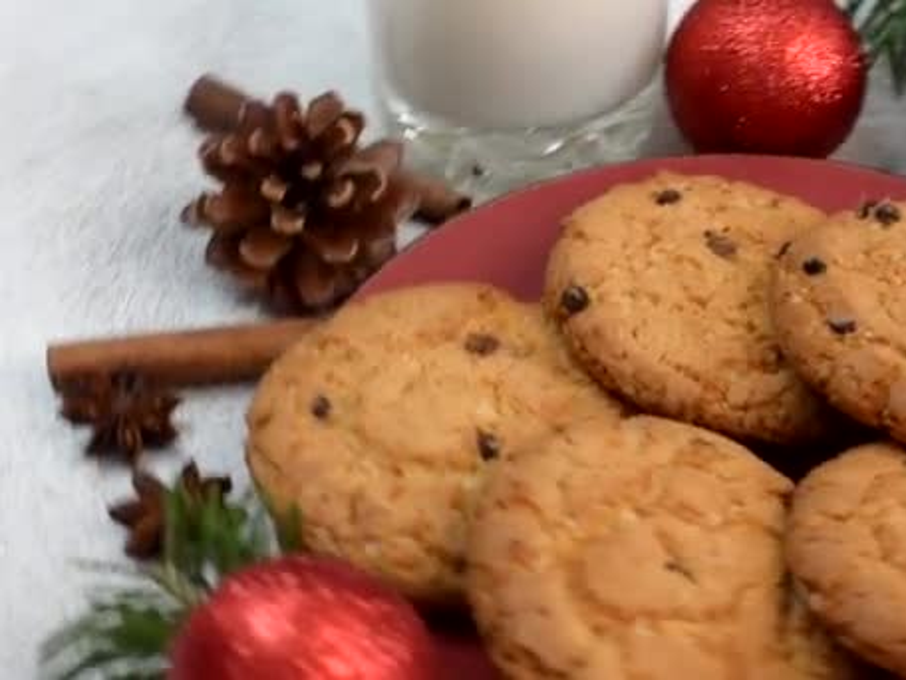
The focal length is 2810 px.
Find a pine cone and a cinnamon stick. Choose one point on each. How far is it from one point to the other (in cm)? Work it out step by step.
Pine cone: pixel (301, 201), depth: about 57.4 cm
Cinnamon stick: pixel (227, 116), depth: about 62.3 cm
Offset across the image: about 3.1 cm
Depth offset = 62.3 - 57.4 = 4.9 cm
Distance = sqrt(offset across the image^2 + depth offset^2) = sqrt(3.1^2 + 4.9^2) = 5.8 cm
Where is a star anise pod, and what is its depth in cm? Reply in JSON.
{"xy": [153, 508], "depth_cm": 52.3}
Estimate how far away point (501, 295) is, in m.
0.53
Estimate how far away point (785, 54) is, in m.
0.58
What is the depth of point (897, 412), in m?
0.49
